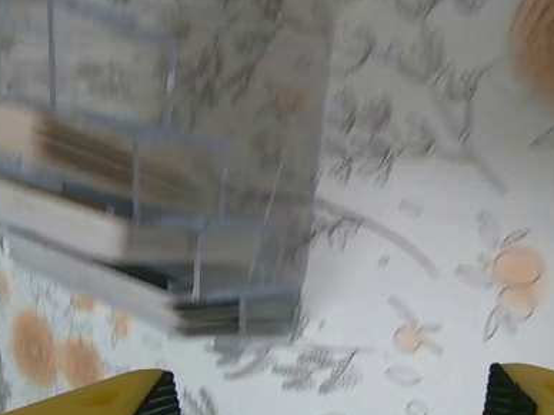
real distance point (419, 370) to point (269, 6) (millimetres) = 132
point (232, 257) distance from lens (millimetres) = 169
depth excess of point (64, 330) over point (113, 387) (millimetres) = 200
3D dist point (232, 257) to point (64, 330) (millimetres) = 156
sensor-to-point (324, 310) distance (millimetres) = 193
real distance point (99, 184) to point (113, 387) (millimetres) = 50
